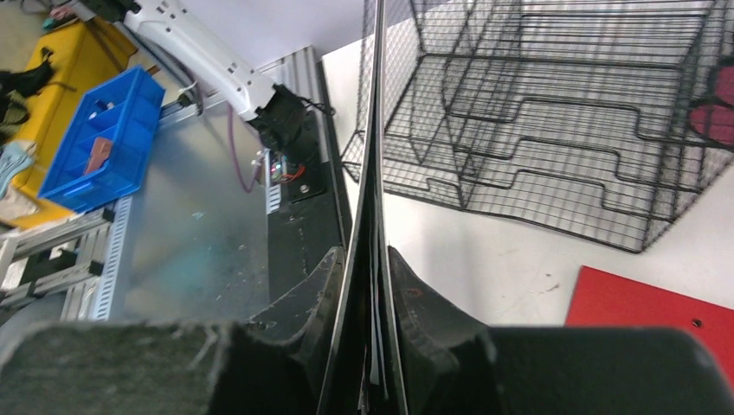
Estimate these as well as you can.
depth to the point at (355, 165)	0.645 m
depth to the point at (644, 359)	0.031 m
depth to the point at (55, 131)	2.137 m
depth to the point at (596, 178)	0.494 m
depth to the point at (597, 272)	0.425 m
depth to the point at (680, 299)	0.388 m
